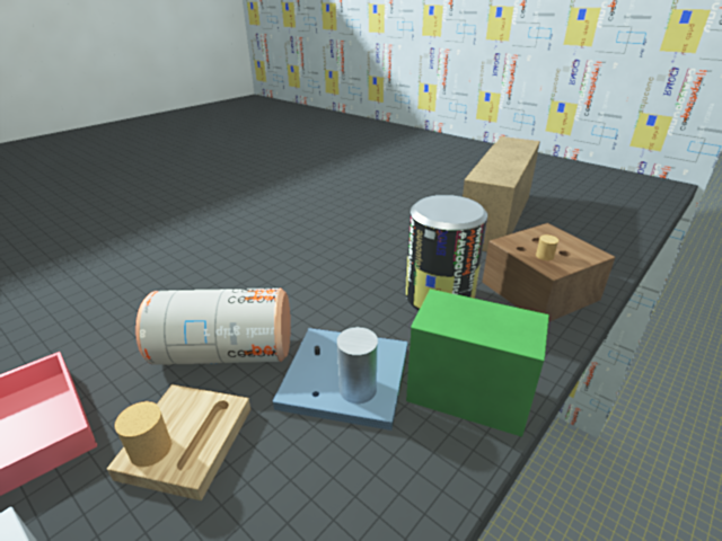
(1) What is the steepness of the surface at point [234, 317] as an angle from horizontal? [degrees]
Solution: 38 deg.
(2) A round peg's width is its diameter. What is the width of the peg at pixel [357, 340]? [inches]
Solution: 1.2 in.
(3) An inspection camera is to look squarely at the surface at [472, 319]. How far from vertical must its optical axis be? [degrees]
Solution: 0 deg.
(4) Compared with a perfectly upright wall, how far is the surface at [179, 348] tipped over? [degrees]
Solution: 5 deg.
